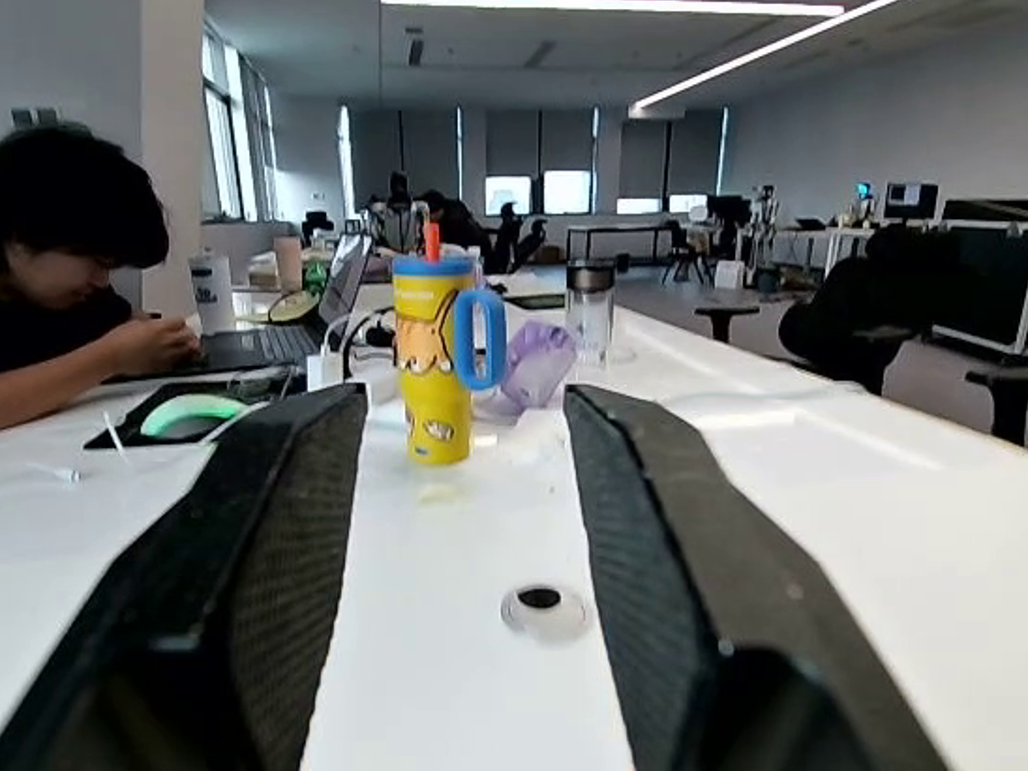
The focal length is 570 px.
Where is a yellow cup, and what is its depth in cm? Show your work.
Position in the image: (436, 297)
Edge pixels: (448, 258), (455, 460)
Span in pixels = √((455 − 448)² + (460 − 258)²) = 202 px
Actual span ≈ 21.1 cm
Depth = focal length × actual span / span in pixels = 570 × 21.1 / 202 = 59.5 cm
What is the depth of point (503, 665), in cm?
32.3
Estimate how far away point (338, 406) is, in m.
0.085
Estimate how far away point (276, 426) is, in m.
0.074
